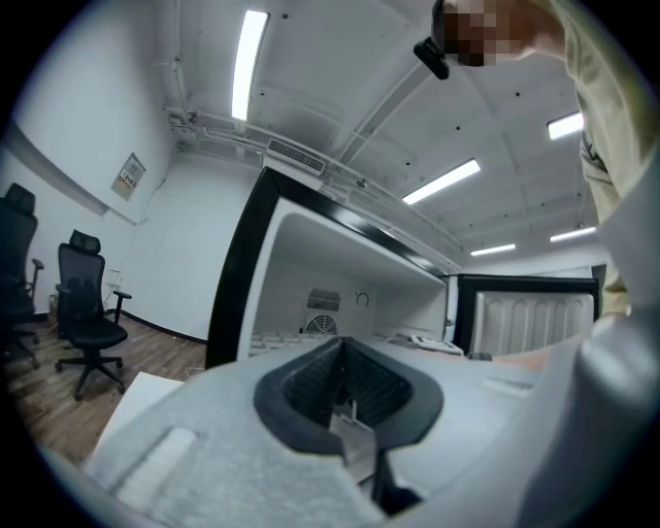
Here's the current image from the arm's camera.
point x=329, y=325 distance from viewpoint: 36 centimeters
farther of point x=461, y=182 and point x=471, y=227: point x=471, y=227
point x=471, y=226 vs point x=472, y=290 nearer: point x=472, y=290
closer one (point x=426, y=253, point x=219, y=136): point x=219, y=136
Euclidean point x=461, y=182–point x=472, y=290: 337 centimeters
